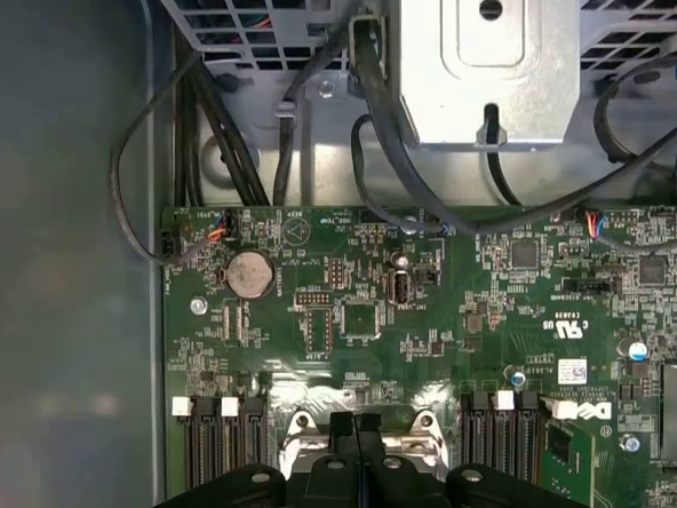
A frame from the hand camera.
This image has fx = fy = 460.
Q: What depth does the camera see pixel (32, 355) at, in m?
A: 0.115 meters
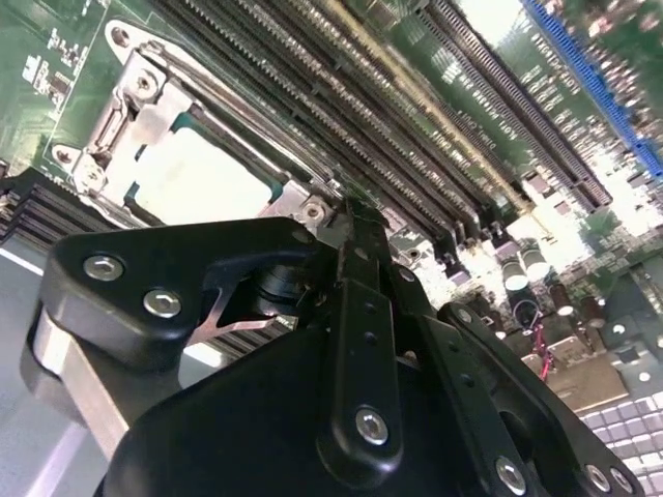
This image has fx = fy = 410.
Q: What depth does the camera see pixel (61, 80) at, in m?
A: 0.135 meters
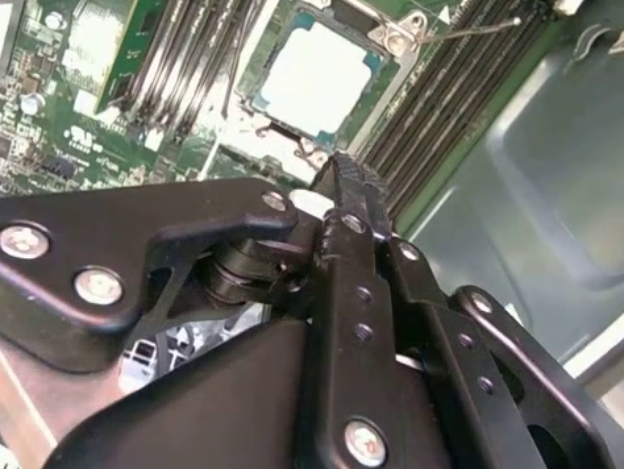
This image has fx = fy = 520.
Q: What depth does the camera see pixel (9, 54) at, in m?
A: 0.247 meters
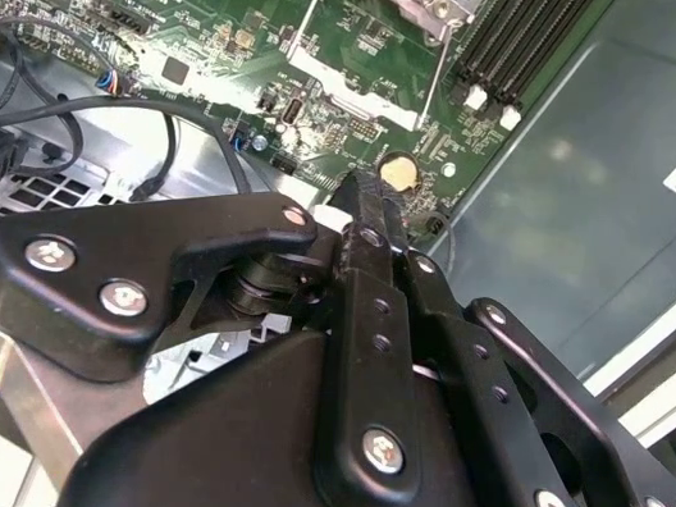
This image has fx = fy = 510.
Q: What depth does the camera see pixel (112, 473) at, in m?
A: 0.053 meters
